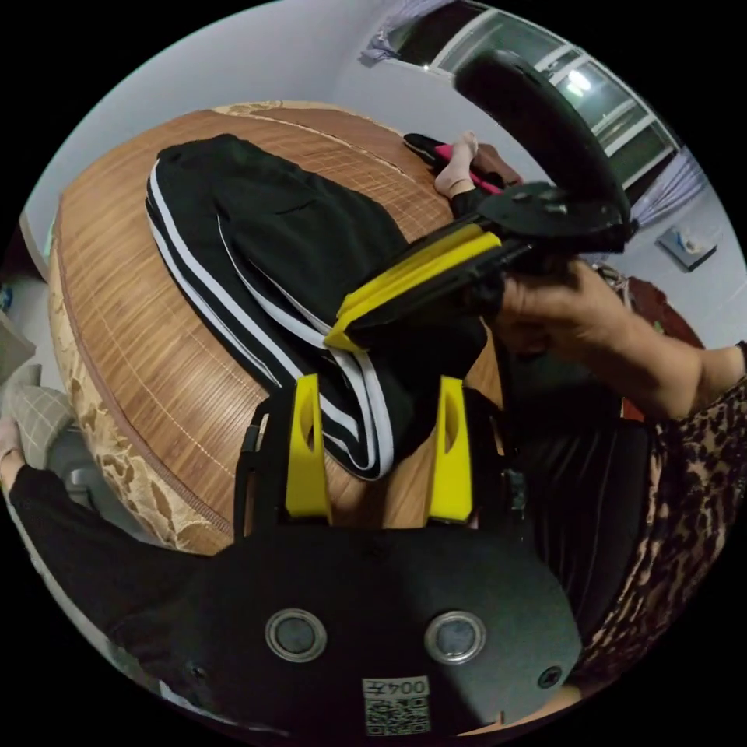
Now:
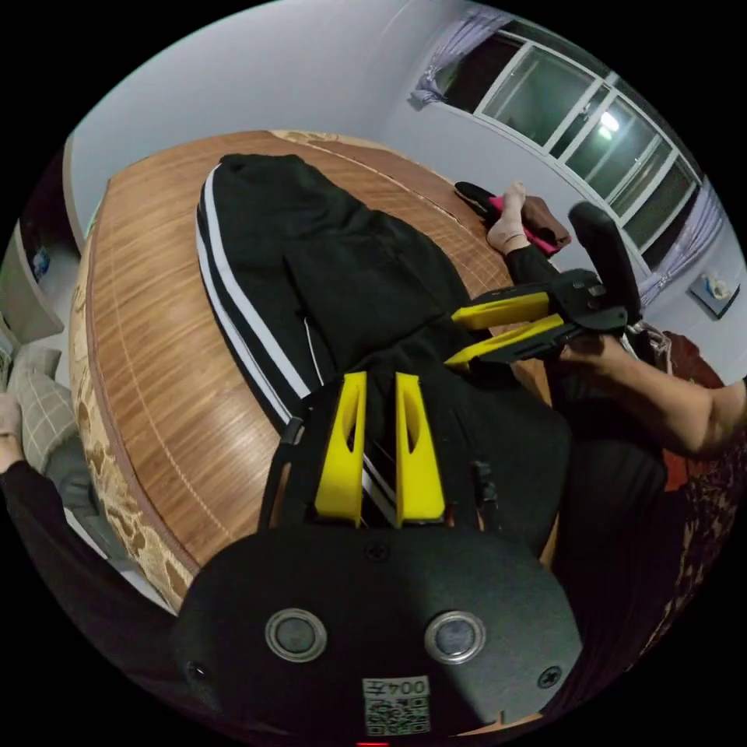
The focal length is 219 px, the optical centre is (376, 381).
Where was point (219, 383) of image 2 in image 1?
[183, 328]
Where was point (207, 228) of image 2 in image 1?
[159, 215]
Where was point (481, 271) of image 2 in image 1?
[419, 214]
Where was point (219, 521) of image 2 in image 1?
[189, 433]
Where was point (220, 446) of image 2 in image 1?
[187, 374]
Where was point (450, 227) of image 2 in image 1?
[392, 177]
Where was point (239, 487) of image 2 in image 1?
[203, 403]
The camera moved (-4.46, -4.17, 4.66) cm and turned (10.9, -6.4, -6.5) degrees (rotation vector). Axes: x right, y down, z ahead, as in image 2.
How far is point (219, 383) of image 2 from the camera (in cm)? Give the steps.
Match in image 1: (183, 328)
Lens distortion: too large to triangulate
Estimated depth: about 15.5 cm
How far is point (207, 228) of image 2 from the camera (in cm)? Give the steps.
Match in image 1: (159, 215)
Lens distortion: too large to triangulate
Estimated depth: about 17.7 cm
